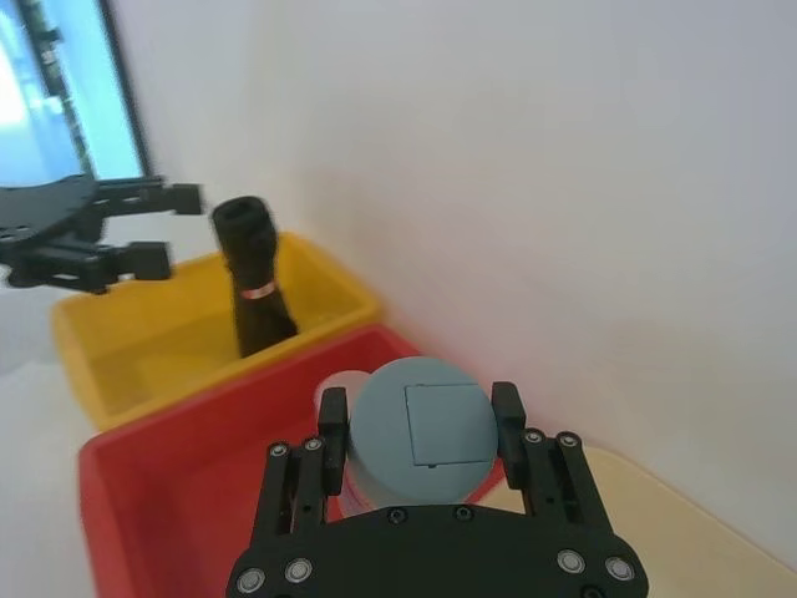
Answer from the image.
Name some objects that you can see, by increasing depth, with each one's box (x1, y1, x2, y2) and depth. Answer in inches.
1. red plastic bin: [80, 325, 418, 598]; 14.1 in
2. yellow plastic bin: [54, 233, 381, 430]; 18.9 in

